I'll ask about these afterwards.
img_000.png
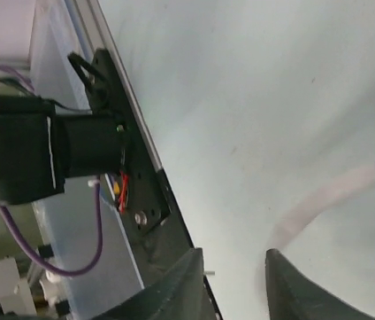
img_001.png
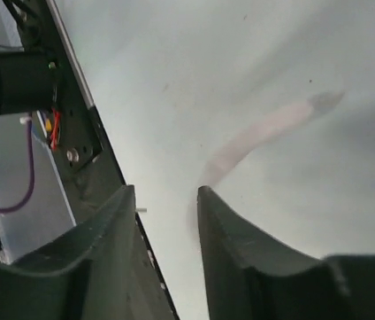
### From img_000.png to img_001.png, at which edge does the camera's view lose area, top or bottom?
top

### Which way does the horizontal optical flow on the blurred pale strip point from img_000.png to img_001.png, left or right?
left

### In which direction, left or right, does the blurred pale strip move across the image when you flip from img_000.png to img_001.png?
left

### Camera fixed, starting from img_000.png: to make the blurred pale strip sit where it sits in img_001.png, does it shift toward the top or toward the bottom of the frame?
toward the top

